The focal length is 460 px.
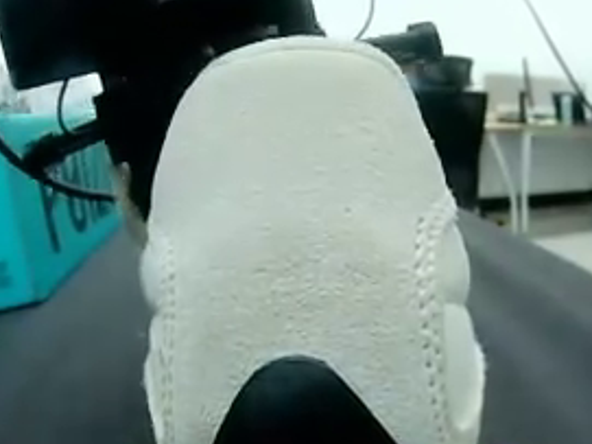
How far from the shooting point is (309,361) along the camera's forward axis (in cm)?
6.9

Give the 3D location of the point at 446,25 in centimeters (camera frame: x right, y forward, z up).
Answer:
(108.1, 311.8, 151.3)

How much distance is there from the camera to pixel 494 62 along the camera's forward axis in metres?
3.205

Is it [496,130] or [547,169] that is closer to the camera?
[496,130]

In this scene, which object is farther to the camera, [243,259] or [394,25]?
[394,25]

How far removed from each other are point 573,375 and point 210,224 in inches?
6.60

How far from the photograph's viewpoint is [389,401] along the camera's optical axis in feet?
0.219

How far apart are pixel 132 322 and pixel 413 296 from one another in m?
0.245

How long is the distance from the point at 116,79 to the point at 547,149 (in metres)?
3.845

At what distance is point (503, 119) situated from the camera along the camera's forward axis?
9.881ft

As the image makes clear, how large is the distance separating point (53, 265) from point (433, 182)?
379 millimetres

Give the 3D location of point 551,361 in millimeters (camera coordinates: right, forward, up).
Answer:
(113, 175, -59)

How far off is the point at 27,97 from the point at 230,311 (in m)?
3.441

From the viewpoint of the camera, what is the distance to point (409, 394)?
0.067 metres

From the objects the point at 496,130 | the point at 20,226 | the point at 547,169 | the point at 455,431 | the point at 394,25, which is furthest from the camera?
the point at 547,169

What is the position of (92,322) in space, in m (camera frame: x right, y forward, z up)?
(-0.139, 0.286, -0.063)

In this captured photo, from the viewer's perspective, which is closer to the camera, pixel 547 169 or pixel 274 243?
pixel 274 243

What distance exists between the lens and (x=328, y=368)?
6.9 cm

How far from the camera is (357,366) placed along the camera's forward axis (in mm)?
69

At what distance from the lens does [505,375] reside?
172 millimetres

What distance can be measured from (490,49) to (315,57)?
3.678 metres

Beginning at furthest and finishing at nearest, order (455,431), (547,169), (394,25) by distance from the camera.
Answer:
1. (547,169)
2. (394,25)
3. (455,431)

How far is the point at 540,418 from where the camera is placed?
140 millimetres
